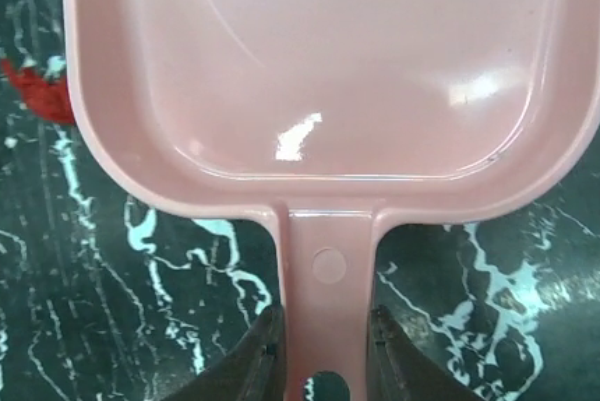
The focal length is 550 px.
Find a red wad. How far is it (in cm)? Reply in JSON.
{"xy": [34, 90], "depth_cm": 31.9}
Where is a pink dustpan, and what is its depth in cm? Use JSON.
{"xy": [334, 48], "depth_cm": 15.3}
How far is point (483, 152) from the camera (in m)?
0.16
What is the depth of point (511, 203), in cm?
13.5
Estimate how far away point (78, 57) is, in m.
0.14
